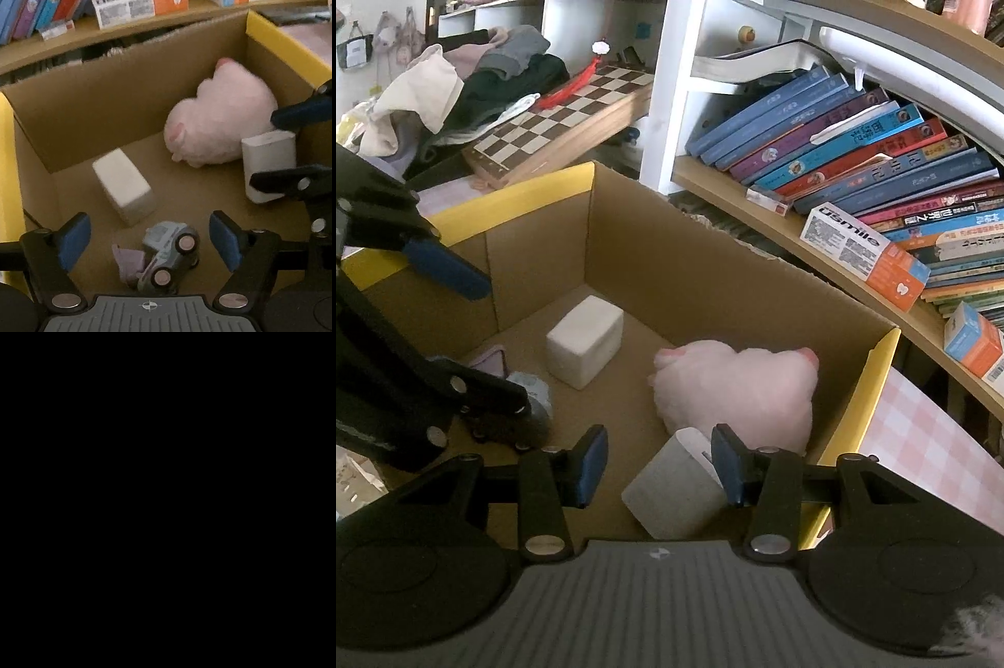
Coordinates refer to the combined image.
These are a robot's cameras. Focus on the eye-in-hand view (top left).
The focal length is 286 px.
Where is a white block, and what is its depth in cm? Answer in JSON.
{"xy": [124, 187], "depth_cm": 22.4}
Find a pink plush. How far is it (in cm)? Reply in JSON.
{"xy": [220, 125], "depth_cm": 23.3}
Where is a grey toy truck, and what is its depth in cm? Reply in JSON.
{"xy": [164, 254], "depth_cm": 18.1}
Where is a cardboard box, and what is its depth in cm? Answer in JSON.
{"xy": [89, 110], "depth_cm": 24.8}
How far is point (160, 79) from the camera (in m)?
0.252
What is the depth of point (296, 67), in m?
0.207
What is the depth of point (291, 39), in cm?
20.2
